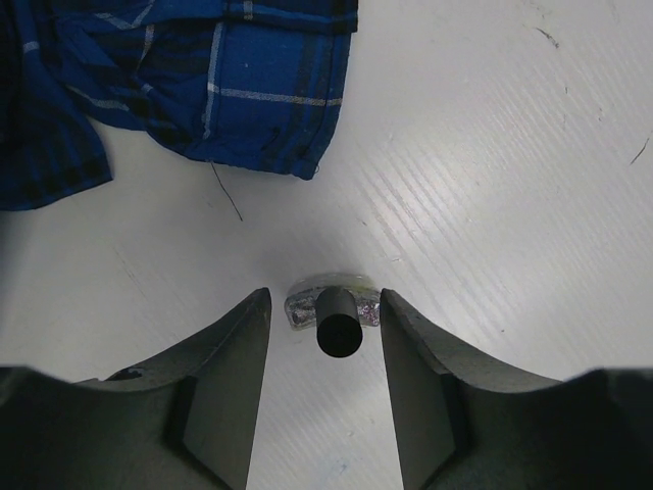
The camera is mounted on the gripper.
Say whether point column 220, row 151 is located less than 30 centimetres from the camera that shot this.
Yes.
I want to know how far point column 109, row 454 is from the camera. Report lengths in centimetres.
About 4.8 centimetres.
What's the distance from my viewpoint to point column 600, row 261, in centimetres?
About 18.9 centimetres.
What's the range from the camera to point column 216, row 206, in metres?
About 0.182 metres.
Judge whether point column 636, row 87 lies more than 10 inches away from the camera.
No.
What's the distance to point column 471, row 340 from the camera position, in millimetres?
About 194 millimetres.
